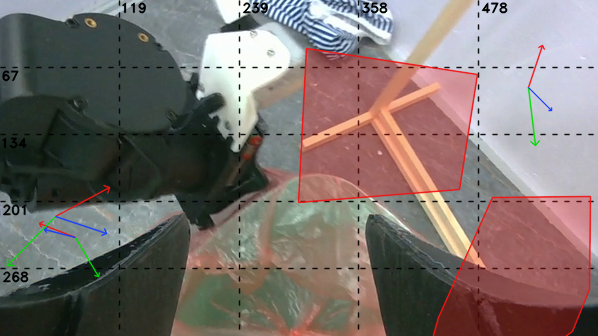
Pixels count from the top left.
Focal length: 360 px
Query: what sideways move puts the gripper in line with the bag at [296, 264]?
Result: right by 15 mm
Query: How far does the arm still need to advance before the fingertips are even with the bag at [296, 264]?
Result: 55 mm
